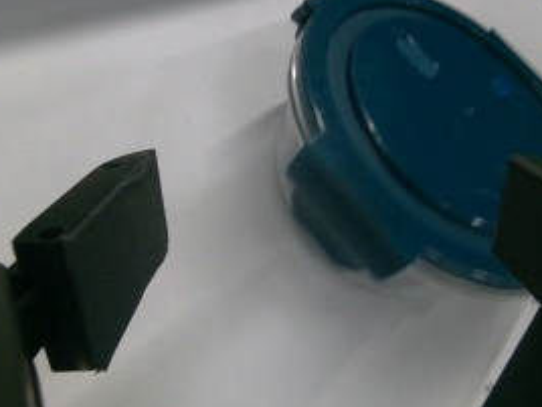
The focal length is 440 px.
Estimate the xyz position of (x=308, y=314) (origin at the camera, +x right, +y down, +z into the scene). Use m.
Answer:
(0.016, 0.046, 0.184)

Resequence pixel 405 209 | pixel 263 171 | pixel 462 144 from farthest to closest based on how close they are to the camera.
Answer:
pixel 263 171
pixel 462 144
pixel 405 209

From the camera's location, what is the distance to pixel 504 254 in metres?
0.097

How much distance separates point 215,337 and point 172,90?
0.118 meters

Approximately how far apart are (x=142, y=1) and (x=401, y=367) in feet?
0.732

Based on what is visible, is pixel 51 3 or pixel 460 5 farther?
pixel 460 5

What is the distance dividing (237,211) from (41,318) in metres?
0.127

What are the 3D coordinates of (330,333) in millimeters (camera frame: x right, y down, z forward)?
(25, 54, 184)

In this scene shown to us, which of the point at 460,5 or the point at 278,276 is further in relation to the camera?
the point at 460,5

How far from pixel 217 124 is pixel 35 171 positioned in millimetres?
81

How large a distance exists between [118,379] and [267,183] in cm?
10.2

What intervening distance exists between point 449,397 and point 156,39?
0.221 meters

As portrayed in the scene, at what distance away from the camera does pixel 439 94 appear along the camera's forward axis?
0.174 m

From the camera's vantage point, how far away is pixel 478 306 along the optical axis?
21.8 cm

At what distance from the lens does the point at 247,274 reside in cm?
18.3

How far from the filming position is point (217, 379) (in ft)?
0.526

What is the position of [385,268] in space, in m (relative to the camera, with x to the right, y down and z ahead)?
(0.036, 0.020, 0.136)

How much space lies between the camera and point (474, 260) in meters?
0.139

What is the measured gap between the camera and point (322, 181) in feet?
0.462

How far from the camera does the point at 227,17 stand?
0.826 ft

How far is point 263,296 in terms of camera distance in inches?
7.14

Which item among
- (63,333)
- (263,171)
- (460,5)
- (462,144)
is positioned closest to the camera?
(63,333)
